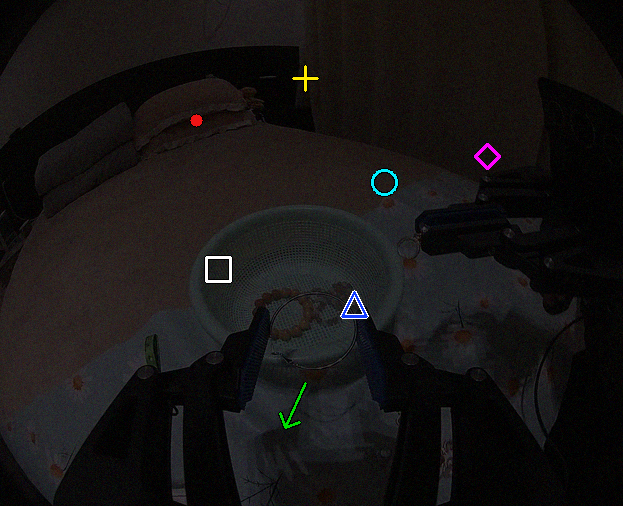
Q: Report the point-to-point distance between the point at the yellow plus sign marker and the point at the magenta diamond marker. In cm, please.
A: 142.7cm.
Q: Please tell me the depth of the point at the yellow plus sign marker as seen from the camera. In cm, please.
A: 150.0cm.
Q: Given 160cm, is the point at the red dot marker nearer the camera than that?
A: Yes.
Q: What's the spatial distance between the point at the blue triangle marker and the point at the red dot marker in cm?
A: 125.4cm.
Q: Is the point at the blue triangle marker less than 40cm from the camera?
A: Yes.
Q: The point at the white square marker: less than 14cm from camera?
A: No.
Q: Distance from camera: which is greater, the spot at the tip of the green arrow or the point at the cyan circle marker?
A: The point at the cyan circle marker.
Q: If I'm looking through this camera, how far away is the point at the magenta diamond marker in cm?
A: 79.3cm.
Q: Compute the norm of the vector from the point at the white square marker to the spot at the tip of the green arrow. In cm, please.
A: 17.8cm.
